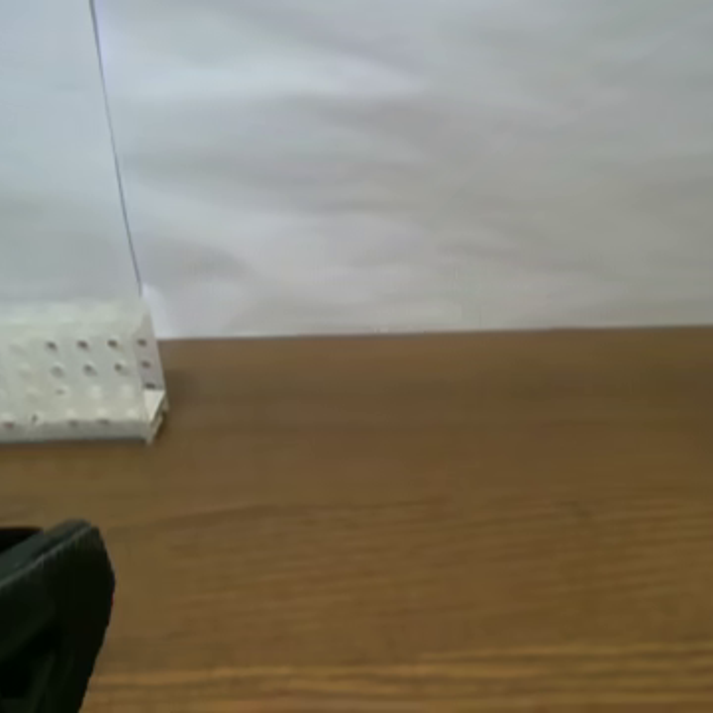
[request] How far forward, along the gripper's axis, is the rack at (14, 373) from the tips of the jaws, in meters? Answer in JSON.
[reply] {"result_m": 0.277}
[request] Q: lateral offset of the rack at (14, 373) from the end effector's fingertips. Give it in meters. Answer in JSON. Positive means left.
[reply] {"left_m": 0.300}
